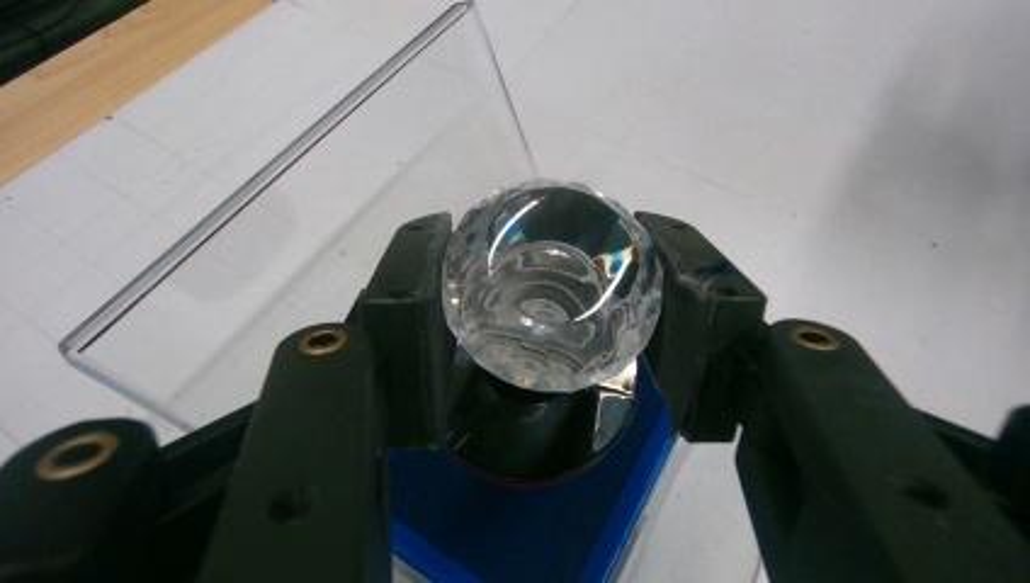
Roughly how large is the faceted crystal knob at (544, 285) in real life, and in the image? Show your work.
True size ~ 3.4 cm
Edge pixels: (442, 278), (660, 295)
Size in the image = sqrt((660 - 442)**2 + (295 - 278)**2) = 219 px
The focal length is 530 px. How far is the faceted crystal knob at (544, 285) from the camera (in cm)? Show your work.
Depth = focal length * true size / size in the image = 530 * 3.4 / 219 = 8.2 cm
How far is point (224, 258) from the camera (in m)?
0.22
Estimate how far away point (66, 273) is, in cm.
21.5
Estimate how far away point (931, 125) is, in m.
0.26
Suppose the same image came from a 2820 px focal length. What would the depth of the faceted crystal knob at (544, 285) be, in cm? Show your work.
Depth = focal length * true size / size in the image = 2820 * 3.4 / 219 = 43.8 cm
